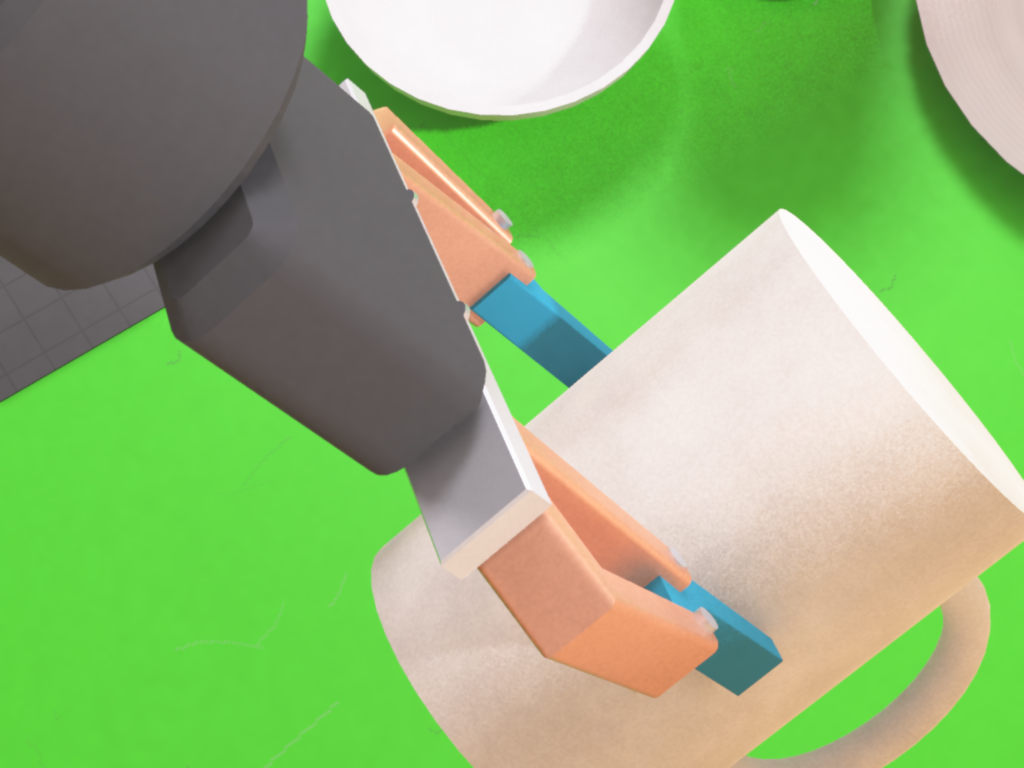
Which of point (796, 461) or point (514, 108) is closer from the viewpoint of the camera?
point (796, 461)

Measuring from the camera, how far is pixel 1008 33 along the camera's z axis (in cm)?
65.5

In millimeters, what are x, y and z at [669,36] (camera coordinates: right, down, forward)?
(51, -112, 664)

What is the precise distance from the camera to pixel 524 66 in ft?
2.149

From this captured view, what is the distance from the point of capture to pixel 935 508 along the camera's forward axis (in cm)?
37.2

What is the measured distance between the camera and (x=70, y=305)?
62.9 cm

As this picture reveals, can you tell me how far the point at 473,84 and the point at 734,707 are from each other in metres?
0.309

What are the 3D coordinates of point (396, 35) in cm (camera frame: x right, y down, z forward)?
(-3.7, -11.0, 65.5)

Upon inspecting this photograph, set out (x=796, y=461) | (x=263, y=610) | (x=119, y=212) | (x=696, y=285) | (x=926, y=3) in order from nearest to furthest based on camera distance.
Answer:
(x=119, y=212) < (x=796, y=461) < (x=696, y=285) < (x=263, y=610) < (x=926, y=3)

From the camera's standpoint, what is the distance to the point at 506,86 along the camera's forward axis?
0.652 meters

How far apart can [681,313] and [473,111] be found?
23.5cm

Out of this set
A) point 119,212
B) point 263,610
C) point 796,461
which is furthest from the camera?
point 263,610

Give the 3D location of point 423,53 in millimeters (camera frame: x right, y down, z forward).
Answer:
(-28, -105, 655)

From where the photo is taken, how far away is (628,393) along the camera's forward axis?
392mm

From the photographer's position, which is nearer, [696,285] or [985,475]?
[985,475]

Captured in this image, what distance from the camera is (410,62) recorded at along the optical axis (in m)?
0.650

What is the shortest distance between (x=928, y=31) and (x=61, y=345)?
0.935ft

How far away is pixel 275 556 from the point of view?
1.977 feet

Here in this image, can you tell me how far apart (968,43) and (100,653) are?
1.064 ft

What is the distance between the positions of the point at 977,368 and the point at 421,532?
26.6 cm

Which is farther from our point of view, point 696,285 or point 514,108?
point 514,108

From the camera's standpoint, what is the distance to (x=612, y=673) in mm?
329

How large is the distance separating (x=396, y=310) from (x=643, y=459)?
90 millimetres
